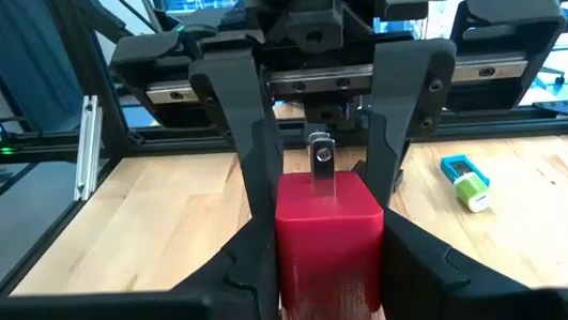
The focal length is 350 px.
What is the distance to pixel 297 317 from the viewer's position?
86mm

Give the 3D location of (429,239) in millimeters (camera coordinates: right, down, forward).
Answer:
(34, 18, 79)

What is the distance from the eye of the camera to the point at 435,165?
46.7cm

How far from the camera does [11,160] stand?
0.584 m

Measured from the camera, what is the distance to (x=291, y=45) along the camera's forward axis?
0.153 meters

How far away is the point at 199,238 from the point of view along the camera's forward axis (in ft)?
1.291

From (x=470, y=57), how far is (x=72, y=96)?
10.446 feet

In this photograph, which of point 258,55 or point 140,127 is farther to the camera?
point 140,127

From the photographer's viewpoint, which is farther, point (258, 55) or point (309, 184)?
point (258, 55)

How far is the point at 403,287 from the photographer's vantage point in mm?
74

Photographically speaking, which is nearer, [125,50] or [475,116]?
[125,50]

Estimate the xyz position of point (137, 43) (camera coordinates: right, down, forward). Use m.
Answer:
(-0.064, -0.051, 0.153)

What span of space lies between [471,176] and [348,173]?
33.8cm

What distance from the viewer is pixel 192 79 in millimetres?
140

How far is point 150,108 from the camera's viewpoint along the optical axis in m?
0.178

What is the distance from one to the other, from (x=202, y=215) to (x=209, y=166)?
0.110m

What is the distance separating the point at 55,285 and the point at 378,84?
0.382 metres

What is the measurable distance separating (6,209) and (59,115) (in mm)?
996

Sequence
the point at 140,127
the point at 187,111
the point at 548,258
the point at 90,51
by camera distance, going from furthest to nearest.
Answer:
the point at 140,127 > the point at 90,51 > the point at 548,258 > the point at 187,111

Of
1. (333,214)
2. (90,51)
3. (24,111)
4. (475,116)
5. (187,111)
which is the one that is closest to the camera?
(333,214)

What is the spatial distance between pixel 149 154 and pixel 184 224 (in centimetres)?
19.1

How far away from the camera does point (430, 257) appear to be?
0.227 feet

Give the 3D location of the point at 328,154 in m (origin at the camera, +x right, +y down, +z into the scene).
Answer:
(0.013, -0.002, 0.097)
